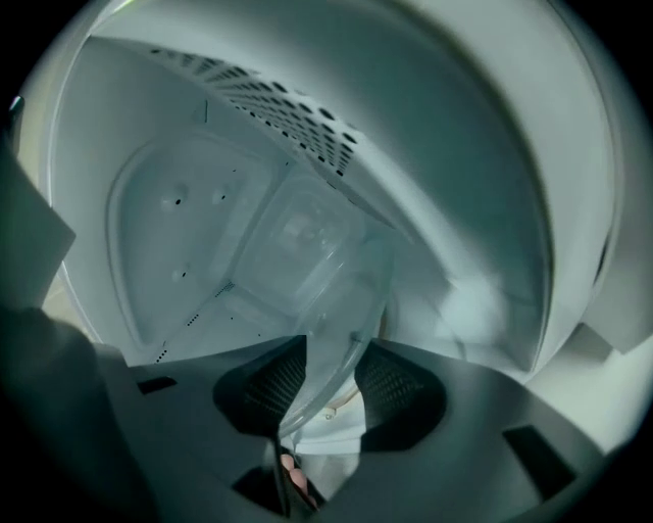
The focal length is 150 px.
### Report the depth value at the point at (273, 254).
11.0 in

### Am I right that the point at (324, 224) is closer to the camera than the point at (293, 299), or not?
Yes

### Tell which is farther away: the point at (257, 340) or the point at (277, 297).
The point at (277, 297)

### What distance is the point at (280, 263) from the camera at?
11.3 in

### Give the 3D distance separating the point at (273, 254) and the point at (324, 224).
4.3 in

### Give me the depth of the point at (234, 283).
11.5 in

### What's the spatial distance between the point at (277, 297) and the point at (293, 299)?
1.4 in

### For the log: distance between the point at (234, 283) and the point at (280, 263)?
4.5 in

